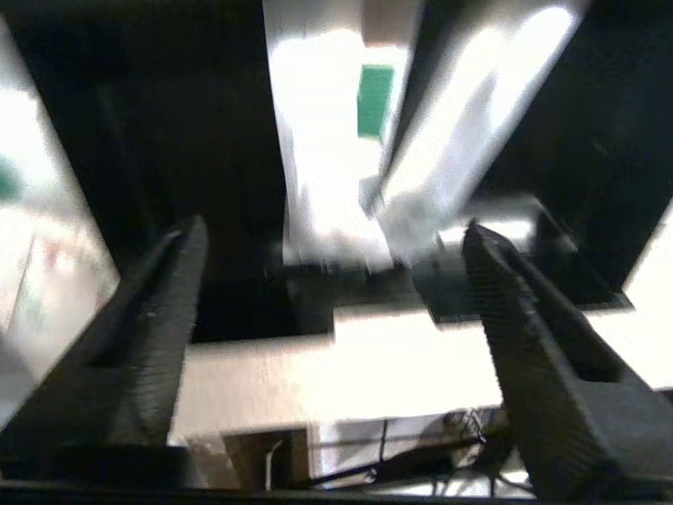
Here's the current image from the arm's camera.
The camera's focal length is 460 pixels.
Input: How far back from the lens is the surface at (120, 202)? Tell me briefly.
Output: 177 millimetres or so.
Input: Could you estimate how far the surface at (580, 254) is from the camera? Tell me briefly.
Output: The camera is 218 millimetres from the surface at (580, 254).
Input: Which is closer: the surface at (468, 366), the surface at (314, 125)? Tell me briefly.
Output: The closer one is the surface at (314, 125).
